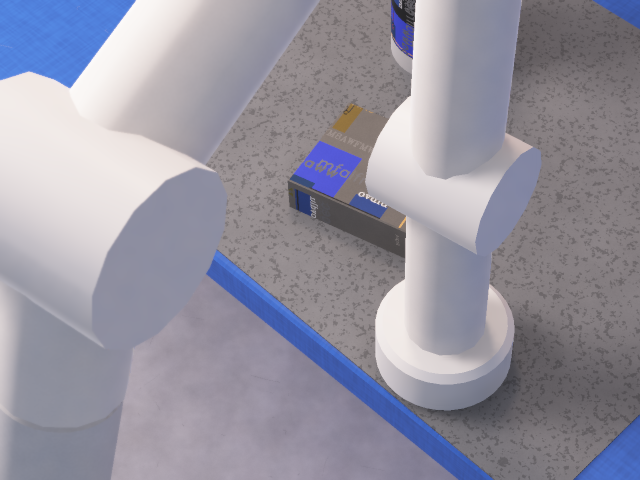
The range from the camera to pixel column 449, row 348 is 82.3 cm.
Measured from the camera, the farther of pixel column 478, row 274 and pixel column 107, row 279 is pixel column 478, row 274.
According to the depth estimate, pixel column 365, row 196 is 90.9 cm from the camera.
